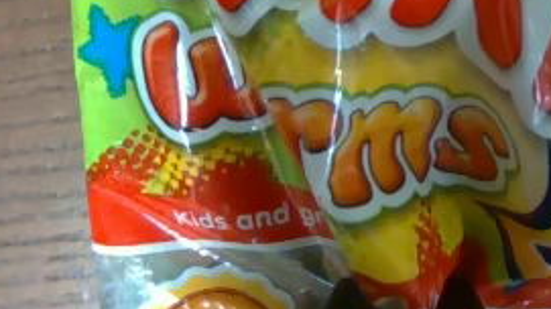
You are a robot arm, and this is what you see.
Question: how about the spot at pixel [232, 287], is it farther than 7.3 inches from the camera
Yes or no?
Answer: No

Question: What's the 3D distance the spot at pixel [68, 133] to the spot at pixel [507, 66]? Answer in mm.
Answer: 71

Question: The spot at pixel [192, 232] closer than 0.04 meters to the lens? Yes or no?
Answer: No

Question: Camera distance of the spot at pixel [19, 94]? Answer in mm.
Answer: 115

